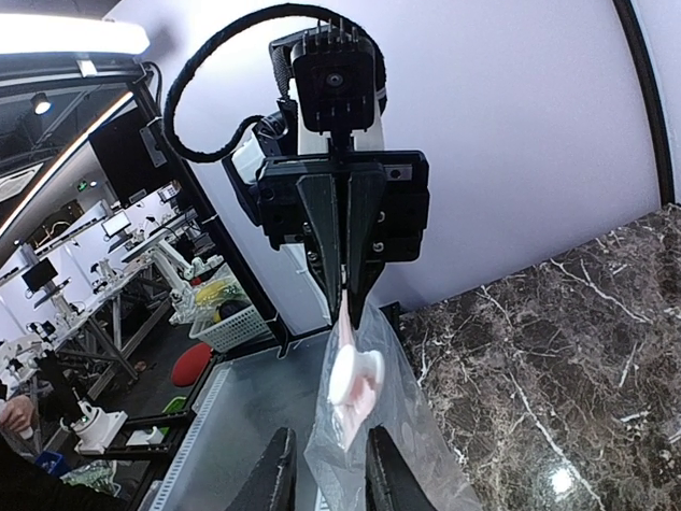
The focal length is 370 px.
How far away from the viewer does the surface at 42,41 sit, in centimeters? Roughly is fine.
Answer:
Estimated at 34 cm.
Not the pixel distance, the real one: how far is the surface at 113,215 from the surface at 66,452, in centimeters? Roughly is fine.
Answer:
It's about 261 cm.
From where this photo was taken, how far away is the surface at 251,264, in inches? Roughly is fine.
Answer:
33 in.
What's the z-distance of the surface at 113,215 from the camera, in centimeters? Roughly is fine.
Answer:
Looks like 366 cm.
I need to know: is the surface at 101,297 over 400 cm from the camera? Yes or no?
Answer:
No.
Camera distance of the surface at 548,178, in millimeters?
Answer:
Close to 669 mm.
